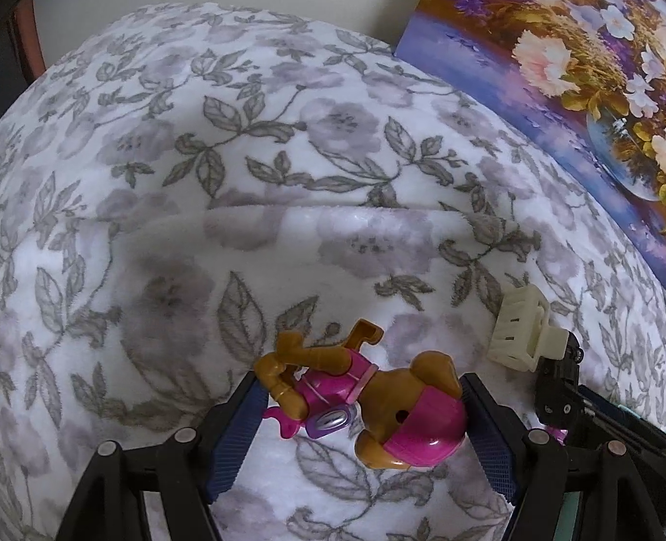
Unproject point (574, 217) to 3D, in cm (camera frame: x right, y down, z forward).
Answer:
(25.9, -6.5, 24.2)

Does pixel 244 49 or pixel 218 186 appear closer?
pixel 218 186

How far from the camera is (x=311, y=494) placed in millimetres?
125

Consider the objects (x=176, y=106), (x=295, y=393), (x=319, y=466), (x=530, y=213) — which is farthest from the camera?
(x=530, y=213)

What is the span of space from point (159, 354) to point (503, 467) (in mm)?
161

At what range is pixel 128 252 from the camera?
0.488 feet

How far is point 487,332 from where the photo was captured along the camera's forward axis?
176mm

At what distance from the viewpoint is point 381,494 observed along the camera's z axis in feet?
0.427

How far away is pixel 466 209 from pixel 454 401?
0.165 m

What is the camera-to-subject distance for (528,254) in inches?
8.03

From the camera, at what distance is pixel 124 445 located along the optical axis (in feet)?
0.372

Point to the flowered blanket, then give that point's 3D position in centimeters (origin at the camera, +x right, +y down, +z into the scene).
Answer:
(208, 171), at (-8.4, -6.7, 18.1)

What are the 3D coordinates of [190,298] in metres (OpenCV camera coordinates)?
(-0.079, 0.014, 0.151)

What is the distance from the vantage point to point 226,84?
0.216 m

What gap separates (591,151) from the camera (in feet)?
0.781

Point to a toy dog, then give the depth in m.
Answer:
(368, 404), 0.094 m

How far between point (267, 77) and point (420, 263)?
212 mm

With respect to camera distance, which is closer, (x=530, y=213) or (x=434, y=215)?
(x=434, y=215)

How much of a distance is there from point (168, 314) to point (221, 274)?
0.038m
